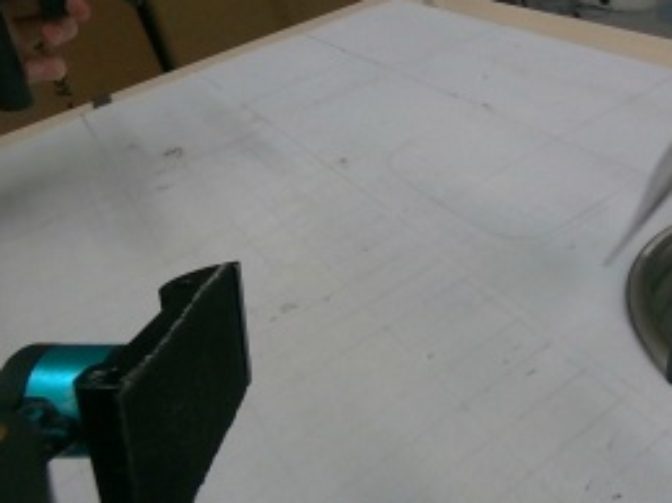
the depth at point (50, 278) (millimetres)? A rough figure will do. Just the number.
371
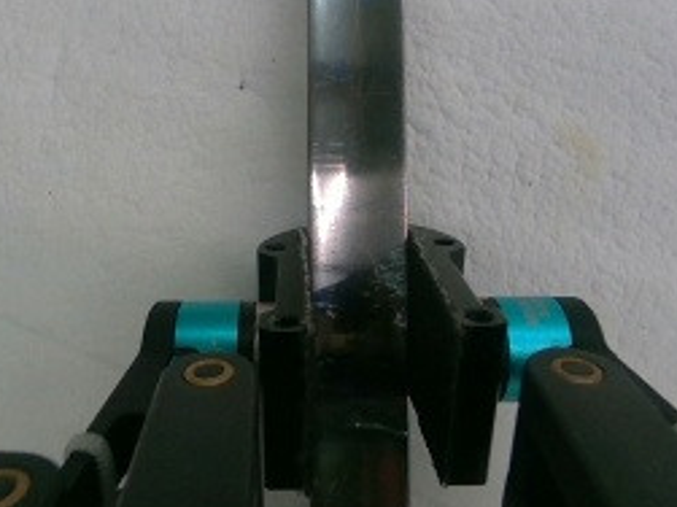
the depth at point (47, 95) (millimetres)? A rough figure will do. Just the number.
112
